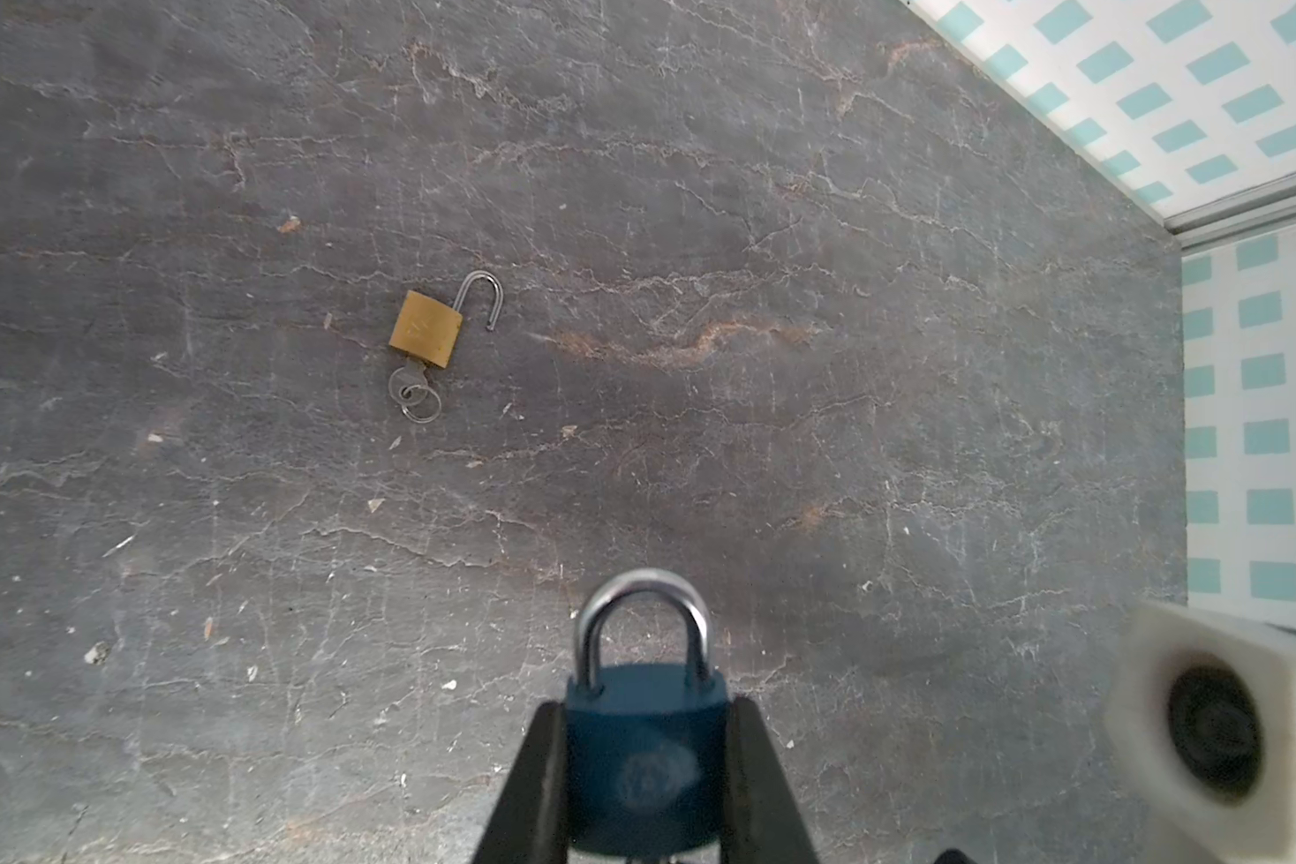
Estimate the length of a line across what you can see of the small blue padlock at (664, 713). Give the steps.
Actual size ~ 2.3 cm
Opposite edges: (567, 713), (725, 713)
Size in pixels = 725 - 567 = 158 px
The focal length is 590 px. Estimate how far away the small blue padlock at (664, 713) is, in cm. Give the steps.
Distance = focal length * actual size / size in pixels = 590 * 2.3 / 158 = 8.6 cm
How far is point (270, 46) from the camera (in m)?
0.25
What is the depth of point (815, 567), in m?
0.34
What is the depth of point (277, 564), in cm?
22.4
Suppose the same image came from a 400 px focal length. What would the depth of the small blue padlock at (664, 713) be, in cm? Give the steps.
Distance = focal length * actual size / size in pixels = 400 * 2.3 / 158 = 5.8 cm
